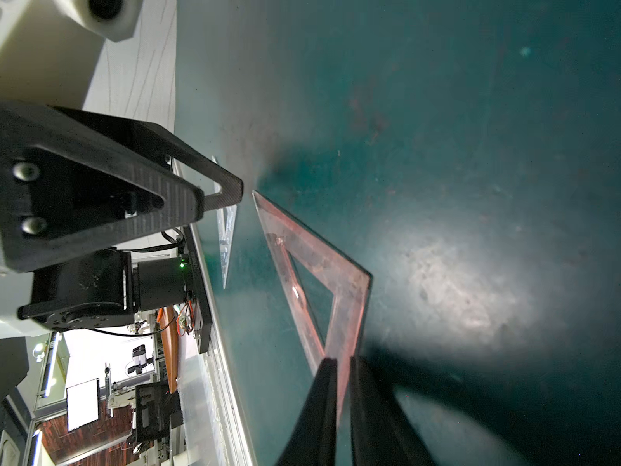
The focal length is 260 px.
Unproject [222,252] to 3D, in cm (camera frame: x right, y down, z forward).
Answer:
(-8.3, 1.7, 26.1)

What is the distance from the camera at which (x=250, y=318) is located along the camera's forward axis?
20.3 cm

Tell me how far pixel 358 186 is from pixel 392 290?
0.121 ft

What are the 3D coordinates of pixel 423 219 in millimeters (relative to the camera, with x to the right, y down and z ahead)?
(34, -4, 74)

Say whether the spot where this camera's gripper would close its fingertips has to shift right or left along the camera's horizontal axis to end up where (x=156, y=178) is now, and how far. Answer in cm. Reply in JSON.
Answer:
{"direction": "left", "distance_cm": 8.0}

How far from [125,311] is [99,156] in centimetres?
28.4

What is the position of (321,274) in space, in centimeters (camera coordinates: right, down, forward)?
(0.6, 1.7, 11.5)

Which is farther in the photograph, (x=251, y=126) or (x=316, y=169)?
(x=251, y=126)

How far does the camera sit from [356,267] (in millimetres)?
96

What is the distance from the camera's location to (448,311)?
0.227 ft

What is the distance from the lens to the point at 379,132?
86 millimetres

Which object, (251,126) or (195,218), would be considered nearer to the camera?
(195,218)

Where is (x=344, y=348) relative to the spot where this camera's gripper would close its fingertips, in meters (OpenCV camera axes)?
(0.004, -0.006, 0.009)

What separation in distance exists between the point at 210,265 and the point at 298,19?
0.831 ft

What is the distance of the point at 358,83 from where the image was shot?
9.3cm

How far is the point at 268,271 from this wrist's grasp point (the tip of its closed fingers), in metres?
0.085

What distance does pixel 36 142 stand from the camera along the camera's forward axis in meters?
0.111

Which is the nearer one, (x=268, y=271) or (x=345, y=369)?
(x=345, y=369)

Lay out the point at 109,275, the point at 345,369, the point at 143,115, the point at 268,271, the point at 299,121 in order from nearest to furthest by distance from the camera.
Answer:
the point at 345,369 < the point at 299,121 < the point at 268,271 < the point at 109,275 < the point at 143,115

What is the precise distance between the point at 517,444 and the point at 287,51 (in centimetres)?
16.6

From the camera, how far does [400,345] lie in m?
0.083

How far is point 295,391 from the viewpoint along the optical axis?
14.6cm

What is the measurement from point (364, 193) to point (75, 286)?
34.8 cm

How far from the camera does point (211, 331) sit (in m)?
0.321

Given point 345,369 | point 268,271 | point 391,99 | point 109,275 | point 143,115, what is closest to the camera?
point 391,99

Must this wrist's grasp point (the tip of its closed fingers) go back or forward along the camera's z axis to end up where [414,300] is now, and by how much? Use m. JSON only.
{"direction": "back", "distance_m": 0.017}
